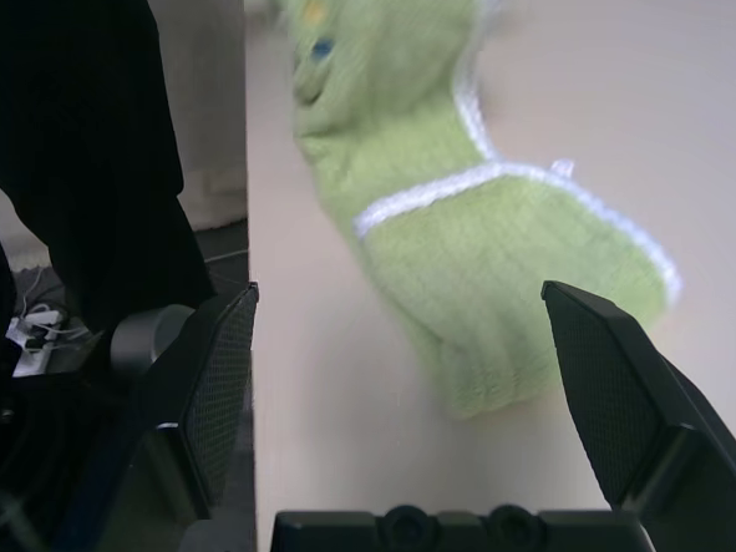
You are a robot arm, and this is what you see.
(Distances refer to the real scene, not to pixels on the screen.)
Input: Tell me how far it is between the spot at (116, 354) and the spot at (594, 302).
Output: Approximately 16.2 inches
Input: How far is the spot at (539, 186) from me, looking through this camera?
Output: Approximately 10.9 inches
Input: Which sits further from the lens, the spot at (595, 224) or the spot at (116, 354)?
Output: The spot at (116, 354)
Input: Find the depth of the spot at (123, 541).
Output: Approximately 2.6 inches
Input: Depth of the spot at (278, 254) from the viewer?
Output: Approximately 11.9 inches
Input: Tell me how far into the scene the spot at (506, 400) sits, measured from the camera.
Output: Approximately 8.2 inches
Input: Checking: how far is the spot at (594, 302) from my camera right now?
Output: Approximately 4.4 inches
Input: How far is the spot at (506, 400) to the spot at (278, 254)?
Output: Approximately 6.3 inches
